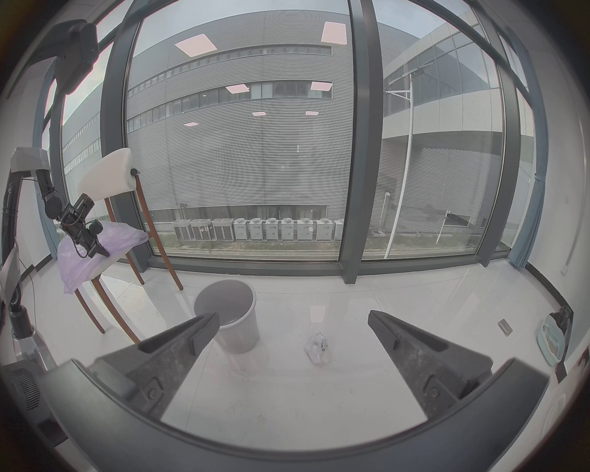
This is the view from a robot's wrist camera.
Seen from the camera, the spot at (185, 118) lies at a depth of 61.5 centimeters.
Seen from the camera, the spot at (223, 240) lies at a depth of 92.4 centimeters.
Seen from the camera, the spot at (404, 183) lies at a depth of 75.4 centimeters.
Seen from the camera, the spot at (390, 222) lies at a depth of 85.1 centimeters.
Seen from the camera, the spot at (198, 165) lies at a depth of 73.7 centimeters.
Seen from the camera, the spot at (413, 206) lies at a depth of 81.4 centimeters.
